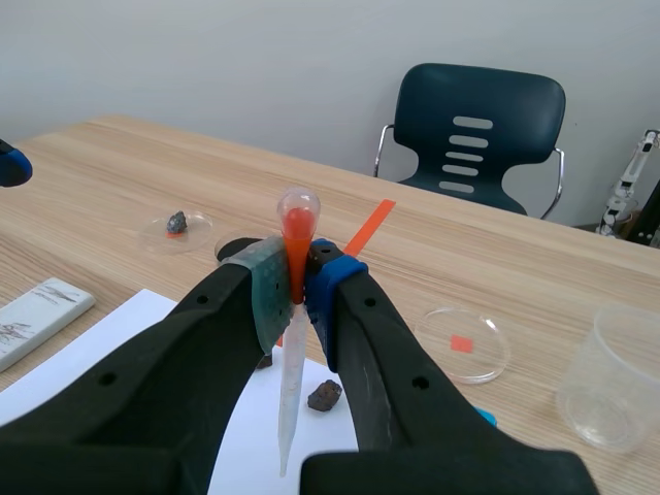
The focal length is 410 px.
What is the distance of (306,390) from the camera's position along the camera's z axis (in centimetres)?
34.9

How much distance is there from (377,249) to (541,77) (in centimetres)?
86.9

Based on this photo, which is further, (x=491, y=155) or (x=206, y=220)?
(x=491, y=155)

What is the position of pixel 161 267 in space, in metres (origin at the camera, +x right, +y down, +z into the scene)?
(-0.206, 0.026, 0.474)

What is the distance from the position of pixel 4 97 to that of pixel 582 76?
1695 mm

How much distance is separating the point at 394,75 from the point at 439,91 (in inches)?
5.83

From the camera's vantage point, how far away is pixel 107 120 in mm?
858

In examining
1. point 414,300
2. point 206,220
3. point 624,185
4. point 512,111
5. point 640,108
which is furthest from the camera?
point 624,185

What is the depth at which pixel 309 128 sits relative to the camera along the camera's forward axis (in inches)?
49.36

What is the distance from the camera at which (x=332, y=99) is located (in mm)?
1204

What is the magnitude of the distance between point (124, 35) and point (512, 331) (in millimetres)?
1116

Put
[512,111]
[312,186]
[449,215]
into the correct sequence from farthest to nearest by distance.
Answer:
[512,111] → [312,186] → [449,215]

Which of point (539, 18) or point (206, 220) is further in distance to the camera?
point (539, 18)

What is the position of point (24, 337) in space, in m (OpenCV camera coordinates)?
(-0.282, 0.083, 0.359)

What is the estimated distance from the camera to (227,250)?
0.503 meters

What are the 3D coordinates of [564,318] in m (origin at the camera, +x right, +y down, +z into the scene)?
(0.249, 0.079, 0.437)

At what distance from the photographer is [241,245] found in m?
0.510

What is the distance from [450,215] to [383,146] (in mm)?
752

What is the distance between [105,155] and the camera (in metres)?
0.717

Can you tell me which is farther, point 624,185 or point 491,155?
point 624,185

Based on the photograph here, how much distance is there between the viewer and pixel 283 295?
4.64 inches

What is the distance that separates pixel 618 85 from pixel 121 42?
4.966 feet

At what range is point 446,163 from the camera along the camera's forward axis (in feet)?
4.112
